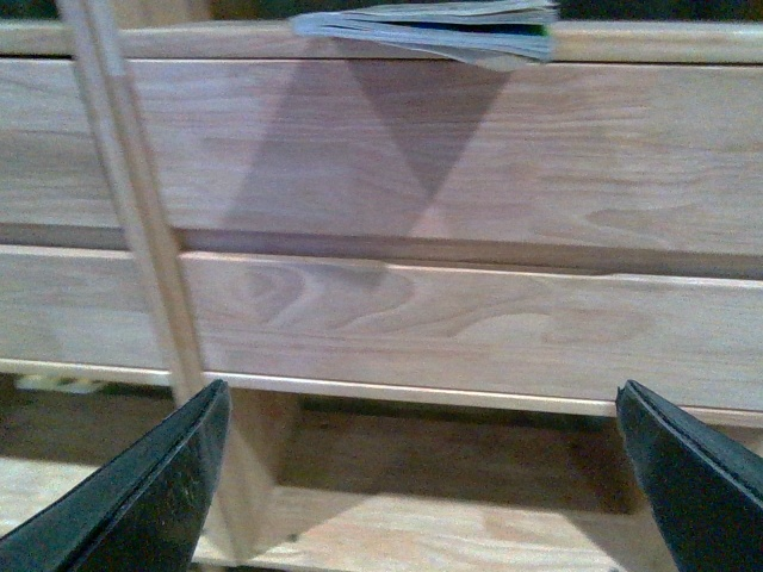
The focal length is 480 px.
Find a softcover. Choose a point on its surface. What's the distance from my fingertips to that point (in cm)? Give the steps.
Where the fingertips would meet: at (418, 398), depth ~ 10.0 cm
Softcover: at (444, 30), depth ~ 28.0 cm
Ahead = object depth - fingertip depth = 28.0 - 10.0 = 18.0 cm
Right of the fingertips ~ 2.9 cm
Down from the fingertips ~ -17.8 cm
Total distance = sqrt(ahead**2 + right**2 + down**2) = sqrt(18.0**2 + 2.9**2 + (-17.8)**2) = 25.5 cm
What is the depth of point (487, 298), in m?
0.423
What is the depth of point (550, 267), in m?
0.407
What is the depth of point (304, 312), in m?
0.454
